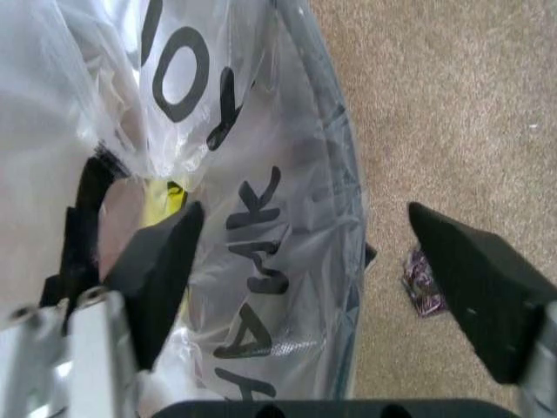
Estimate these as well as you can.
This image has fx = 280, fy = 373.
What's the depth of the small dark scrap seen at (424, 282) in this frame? Roughly 0.320 m from the viewpoint.
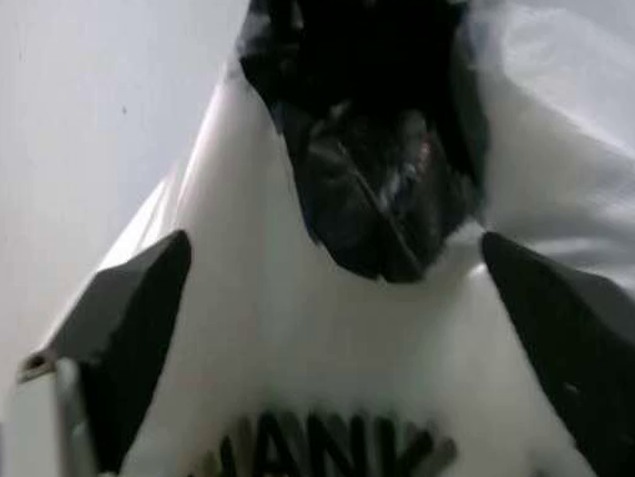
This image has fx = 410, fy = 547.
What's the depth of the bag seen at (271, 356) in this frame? Roughly 0.169 m from the viewpoint.
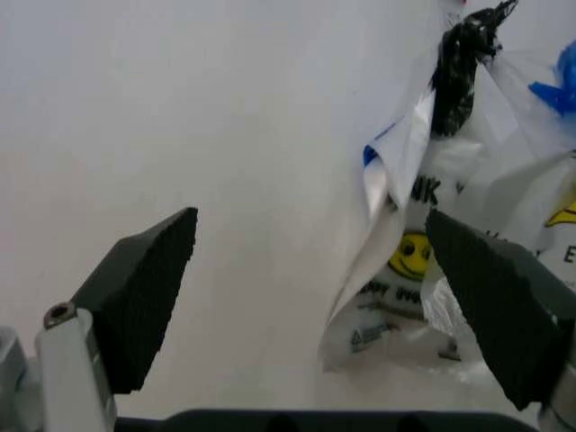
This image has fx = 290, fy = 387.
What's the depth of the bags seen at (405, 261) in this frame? Roughly 0.497 m from the viewpoint.
